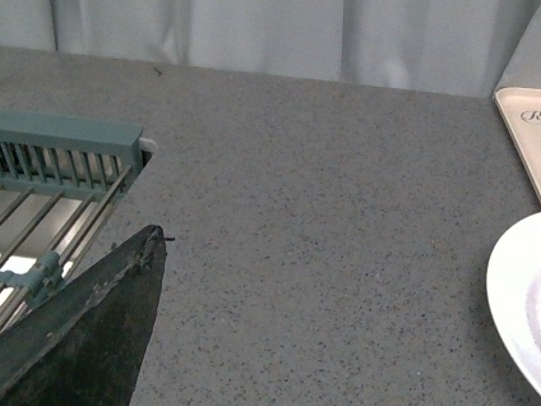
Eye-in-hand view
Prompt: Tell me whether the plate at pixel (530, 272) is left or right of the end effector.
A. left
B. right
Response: B. right

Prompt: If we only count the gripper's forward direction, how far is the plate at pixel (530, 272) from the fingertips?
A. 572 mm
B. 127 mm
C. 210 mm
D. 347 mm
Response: C. 210 mm

